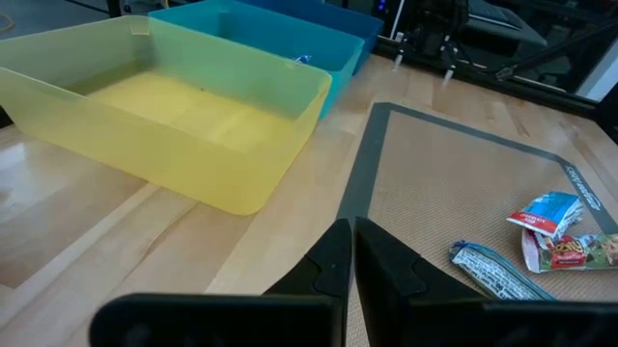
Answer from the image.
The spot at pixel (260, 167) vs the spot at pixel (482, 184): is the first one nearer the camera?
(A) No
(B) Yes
B
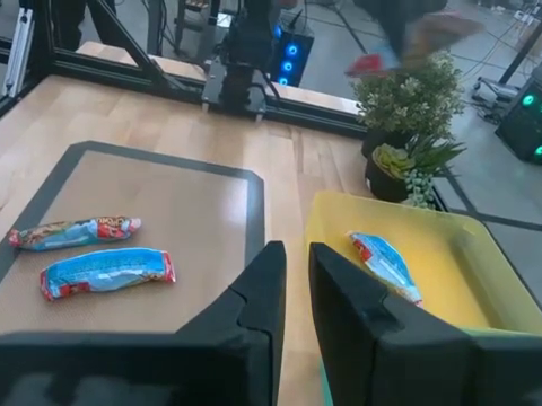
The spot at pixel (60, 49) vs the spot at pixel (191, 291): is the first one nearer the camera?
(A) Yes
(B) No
B
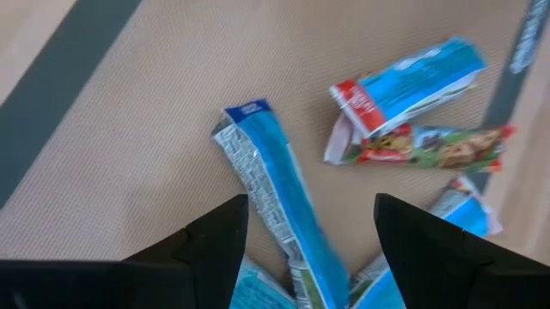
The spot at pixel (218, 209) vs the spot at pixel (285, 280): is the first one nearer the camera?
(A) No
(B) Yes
B
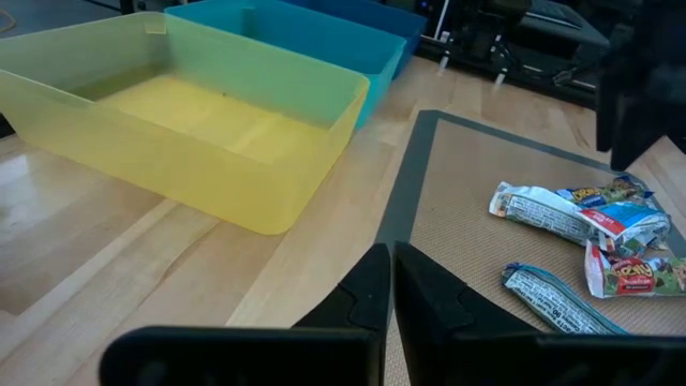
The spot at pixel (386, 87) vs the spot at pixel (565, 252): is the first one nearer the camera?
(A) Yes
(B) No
B
